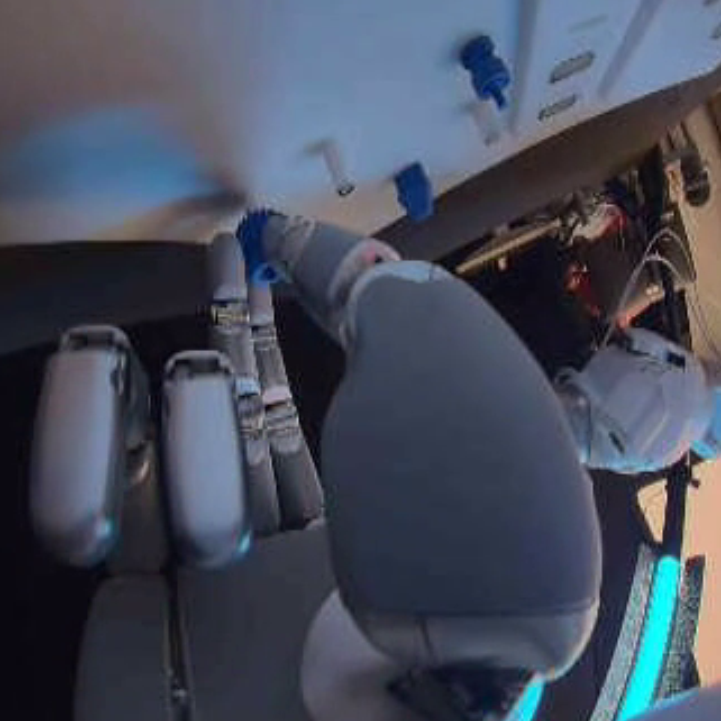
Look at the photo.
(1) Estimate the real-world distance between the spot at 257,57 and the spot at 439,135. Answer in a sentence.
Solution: The segment joining the spot at 257,57 and the spot at 439,135 has a length of 11.1 cm.
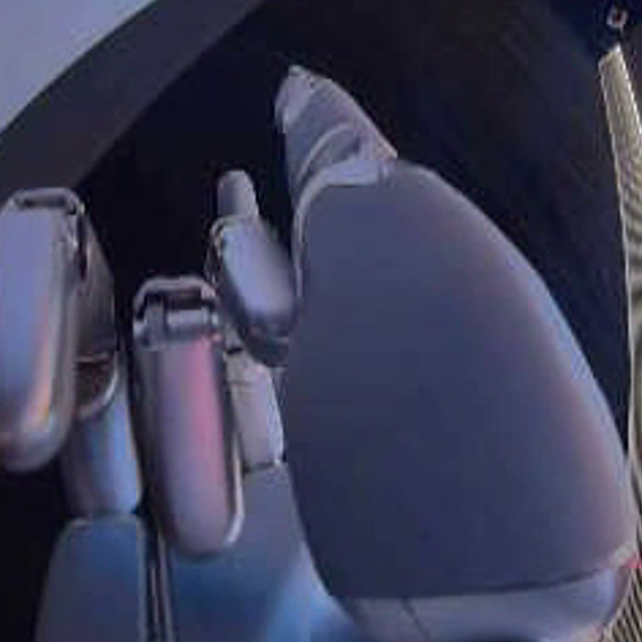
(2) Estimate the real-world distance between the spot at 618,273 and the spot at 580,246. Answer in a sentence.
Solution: The segment joining the spot at 618,273 and the spot at 580,246 has a length of 33.2 cm.
